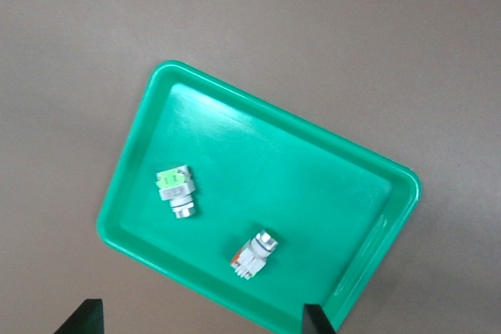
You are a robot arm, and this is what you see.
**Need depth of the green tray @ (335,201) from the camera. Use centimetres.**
Approx. 41.2 centimetres

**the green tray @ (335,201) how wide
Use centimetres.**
Approx. 33.5 centimetres

